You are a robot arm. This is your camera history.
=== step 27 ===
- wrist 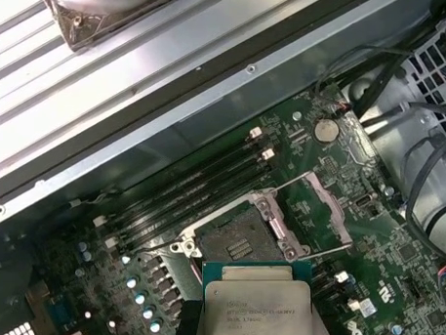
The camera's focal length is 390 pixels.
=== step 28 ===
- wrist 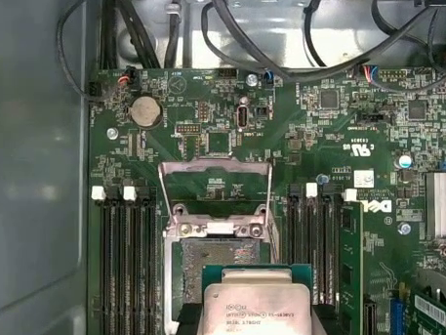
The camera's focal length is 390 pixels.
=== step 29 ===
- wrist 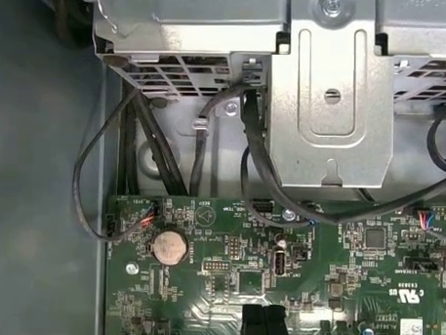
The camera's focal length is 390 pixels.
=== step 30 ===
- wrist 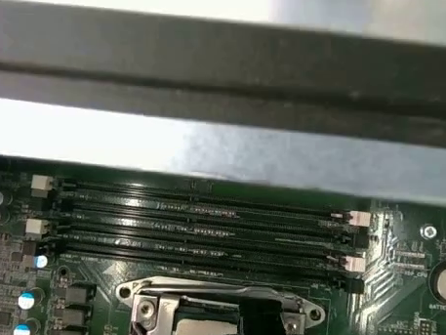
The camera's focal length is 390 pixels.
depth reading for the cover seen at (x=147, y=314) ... 18cm
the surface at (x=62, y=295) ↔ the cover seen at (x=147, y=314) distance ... 4cm
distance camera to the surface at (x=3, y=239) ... 19cm
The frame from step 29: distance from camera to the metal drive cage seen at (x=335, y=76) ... 15cm
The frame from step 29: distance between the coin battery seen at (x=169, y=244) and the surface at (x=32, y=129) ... 10cm
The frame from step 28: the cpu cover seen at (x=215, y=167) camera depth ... 26cm
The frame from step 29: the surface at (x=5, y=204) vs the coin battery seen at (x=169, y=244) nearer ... the surface at (x=5, y=204)
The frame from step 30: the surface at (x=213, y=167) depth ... 5cm
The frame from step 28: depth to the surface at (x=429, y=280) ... 21cm
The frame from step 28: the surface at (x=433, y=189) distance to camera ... 24cm
